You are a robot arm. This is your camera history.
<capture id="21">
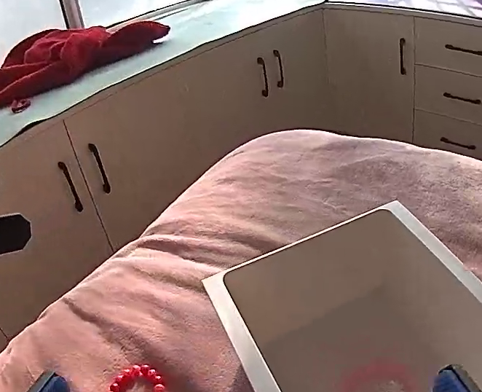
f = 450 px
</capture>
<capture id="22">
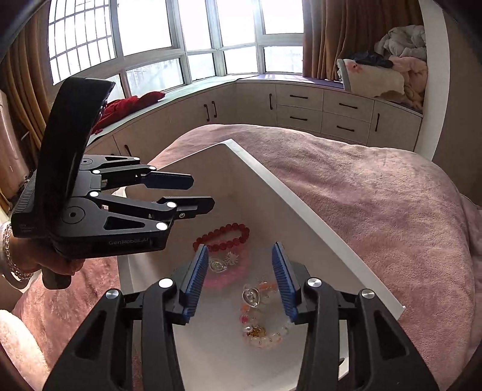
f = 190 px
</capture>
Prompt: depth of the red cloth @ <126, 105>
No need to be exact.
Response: It's roughly 84 centimetres from the lens.

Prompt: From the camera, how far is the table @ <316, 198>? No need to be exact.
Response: Depth: 28 centimetres.

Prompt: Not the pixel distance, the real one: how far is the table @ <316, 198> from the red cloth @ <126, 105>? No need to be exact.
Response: About 113 centimetres, straight-line.

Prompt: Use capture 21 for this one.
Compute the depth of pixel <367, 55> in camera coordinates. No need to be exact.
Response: Looks like 151 centimetres.

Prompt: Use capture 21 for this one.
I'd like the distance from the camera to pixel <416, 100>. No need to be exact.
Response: The depth is 148 centimetres.

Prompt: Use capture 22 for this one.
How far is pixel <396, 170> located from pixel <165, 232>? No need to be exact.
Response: It's about 39 centimetres.

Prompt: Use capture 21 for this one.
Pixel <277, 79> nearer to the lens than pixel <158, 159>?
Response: No.

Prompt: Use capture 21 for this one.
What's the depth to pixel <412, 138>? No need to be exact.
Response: About 156 centimetres.

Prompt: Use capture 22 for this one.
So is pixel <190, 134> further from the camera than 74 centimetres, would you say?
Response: No.

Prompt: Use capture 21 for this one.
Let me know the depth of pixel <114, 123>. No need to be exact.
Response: About 102 centimetres.

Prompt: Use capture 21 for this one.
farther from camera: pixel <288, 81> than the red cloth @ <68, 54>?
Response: Yes.

